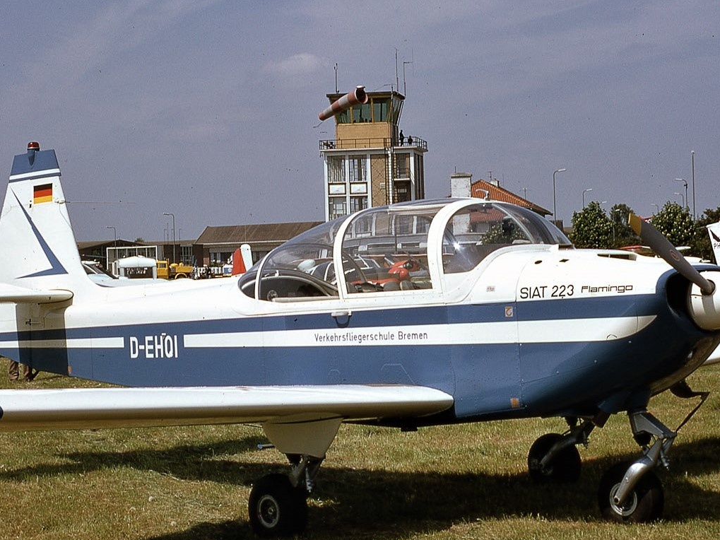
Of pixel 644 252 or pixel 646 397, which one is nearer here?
pixel 646 397

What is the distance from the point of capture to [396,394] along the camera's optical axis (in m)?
6.12

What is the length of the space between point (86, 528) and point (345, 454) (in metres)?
3.20

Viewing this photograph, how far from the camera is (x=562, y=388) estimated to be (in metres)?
5.99

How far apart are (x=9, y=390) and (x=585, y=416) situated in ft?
12.1

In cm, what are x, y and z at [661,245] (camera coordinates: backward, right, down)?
(-581, 185, -15)

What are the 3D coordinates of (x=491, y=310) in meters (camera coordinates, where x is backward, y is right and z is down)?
(-6.17, 0.86, 0.27)

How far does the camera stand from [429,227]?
6.55m

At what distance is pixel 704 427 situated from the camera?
10250mm

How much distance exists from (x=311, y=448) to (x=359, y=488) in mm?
1707

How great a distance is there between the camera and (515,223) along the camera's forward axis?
6597 mm

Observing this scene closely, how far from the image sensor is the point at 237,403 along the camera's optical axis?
558cm

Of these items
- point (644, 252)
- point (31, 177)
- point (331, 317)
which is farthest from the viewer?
point (644, 252)

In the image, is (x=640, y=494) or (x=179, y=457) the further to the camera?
(x=179, y=457)

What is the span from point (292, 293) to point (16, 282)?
13.2 feet

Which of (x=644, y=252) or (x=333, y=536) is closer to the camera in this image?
(x=333, y=536)

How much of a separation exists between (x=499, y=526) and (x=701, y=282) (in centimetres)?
210

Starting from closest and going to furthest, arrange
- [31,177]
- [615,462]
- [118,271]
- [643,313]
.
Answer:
1. [643,313]
2. [615,462]
3. [31,177]
4. [118,271]

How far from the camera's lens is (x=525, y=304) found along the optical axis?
6065mm

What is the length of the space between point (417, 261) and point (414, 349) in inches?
23.9

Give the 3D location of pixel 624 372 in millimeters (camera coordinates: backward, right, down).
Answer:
(-5870, 1635, 632)

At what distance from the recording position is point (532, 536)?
6041 mm

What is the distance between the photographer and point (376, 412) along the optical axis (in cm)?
604
